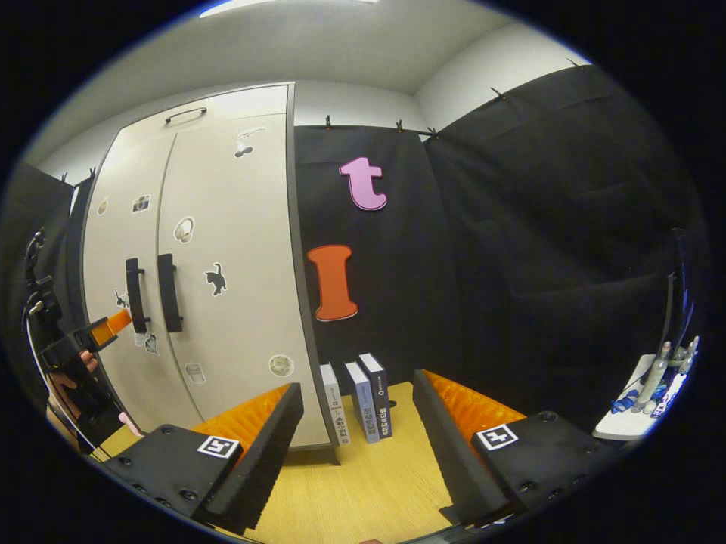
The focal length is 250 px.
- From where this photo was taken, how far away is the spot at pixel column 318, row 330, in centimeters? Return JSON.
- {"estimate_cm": 93.3}
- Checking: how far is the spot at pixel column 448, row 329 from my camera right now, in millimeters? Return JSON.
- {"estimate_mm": 1059}
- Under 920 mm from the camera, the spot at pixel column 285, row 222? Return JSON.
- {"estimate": true}
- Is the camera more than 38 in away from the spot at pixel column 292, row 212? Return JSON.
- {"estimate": false}
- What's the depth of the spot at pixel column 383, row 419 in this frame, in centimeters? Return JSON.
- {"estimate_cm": 53.0}
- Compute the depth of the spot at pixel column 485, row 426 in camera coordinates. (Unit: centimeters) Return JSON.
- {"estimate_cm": 7.3}
